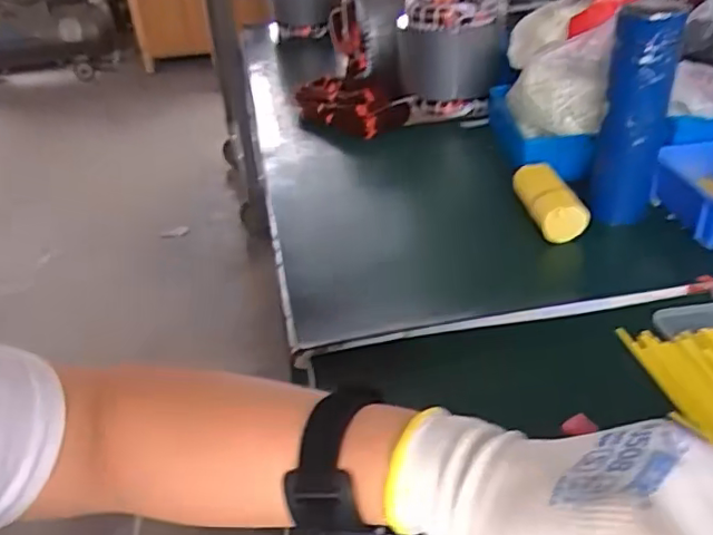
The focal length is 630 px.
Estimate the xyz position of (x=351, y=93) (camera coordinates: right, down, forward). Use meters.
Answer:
(-0.008, -0.274, 0.986)

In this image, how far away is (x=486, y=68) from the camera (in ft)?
3.46

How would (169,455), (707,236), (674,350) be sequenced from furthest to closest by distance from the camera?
(707,236)
(674,350)
(169,455)

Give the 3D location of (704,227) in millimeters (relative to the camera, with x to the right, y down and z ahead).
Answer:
(351, -40, 633)

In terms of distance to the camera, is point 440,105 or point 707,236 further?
point 440,105

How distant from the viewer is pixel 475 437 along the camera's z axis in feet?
0.84

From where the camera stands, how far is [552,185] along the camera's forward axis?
68.5cm

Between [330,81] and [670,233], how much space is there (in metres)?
0.62

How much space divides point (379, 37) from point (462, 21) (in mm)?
156

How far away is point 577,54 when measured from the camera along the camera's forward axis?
2.610ft

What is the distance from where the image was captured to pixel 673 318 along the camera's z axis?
562mm

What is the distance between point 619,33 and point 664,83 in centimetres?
6.4

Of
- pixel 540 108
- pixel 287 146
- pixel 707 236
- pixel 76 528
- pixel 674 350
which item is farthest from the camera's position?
pixel 76 528

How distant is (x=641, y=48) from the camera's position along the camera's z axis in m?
0.59

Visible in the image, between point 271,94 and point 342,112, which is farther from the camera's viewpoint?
point 271,94

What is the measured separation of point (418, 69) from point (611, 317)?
25.29 inches

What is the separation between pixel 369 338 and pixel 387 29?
2.099 ft

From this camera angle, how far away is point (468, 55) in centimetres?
102.2

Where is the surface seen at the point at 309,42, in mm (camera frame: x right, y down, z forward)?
(-112, -529, 1476)

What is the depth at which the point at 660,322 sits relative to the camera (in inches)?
22.10

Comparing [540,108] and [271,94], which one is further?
[271,94]

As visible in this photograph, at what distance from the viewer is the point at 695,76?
68.9cm

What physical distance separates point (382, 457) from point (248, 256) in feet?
6.15
